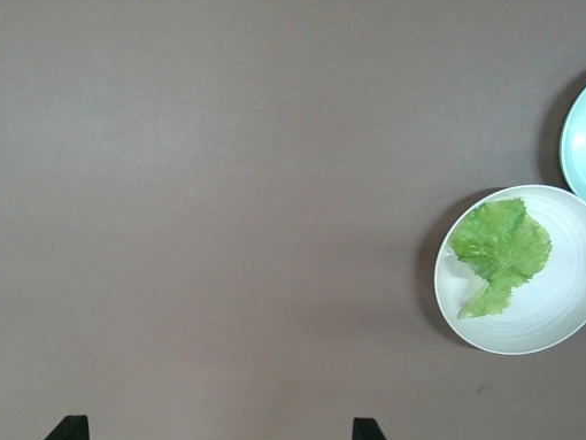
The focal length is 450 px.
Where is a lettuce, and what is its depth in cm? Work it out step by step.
Position in the image: (501, 248)
Edge pixels: (492, 201), (509, 305)
Apparent size = √((509 - 492)² + (305 - 201)²) = 105 px
Real size ≈ 14.5 cm
Depth = focal length · real size / apparent size = 450 · 14.5 / 105 = 62.1 cm
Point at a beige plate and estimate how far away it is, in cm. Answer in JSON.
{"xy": [562, 310], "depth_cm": 59.1}
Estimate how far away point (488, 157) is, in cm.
57.5
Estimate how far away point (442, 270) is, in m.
0.591
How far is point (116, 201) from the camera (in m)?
0.605
